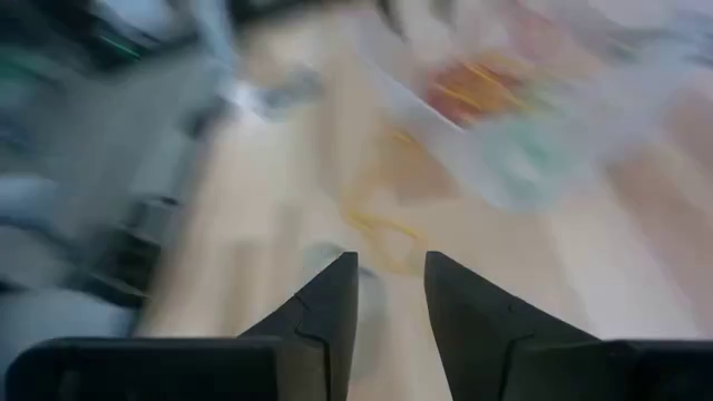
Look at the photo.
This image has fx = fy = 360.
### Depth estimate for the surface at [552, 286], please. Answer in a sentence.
The z-distance from the camera to the surface at [552, 286] is 194 millimetres.

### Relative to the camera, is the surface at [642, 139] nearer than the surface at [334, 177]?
yes

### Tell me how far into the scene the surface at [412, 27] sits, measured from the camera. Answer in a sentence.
The estimated depth of the surface at [412, 27] from the camera is 414 millimetres.

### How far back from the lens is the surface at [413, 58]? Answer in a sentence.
From the viewpoint of this photo, the surface at [413, 58] is 373 millimetres away.

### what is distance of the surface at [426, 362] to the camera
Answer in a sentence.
The z-distance from the camera to the surface at [426, 362] is 190 millimetres.

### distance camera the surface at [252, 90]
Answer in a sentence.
The estimated depth of the surface at [252, 90] from the camera is 442 millimetres.

